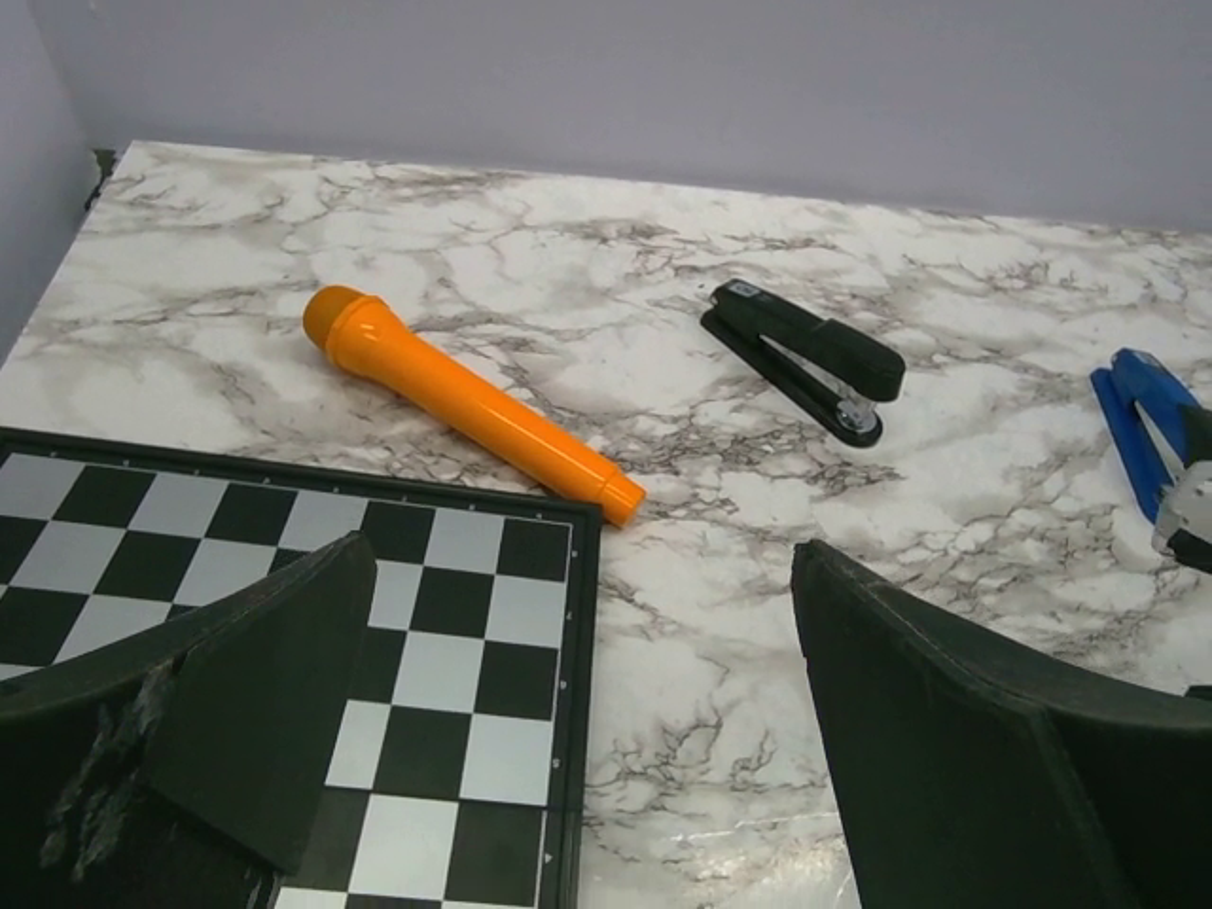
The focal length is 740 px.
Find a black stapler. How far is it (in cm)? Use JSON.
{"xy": [830, 368], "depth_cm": 48.0}
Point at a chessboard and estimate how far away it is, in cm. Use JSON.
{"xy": [457, 767], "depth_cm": 31.1}
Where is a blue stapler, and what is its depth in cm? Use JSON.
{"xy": [1159, 425], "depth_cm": 50.2}
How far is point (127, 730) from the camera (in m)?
0.07
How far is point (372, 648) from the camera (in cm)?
33.7
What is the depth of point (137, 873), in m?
0.08
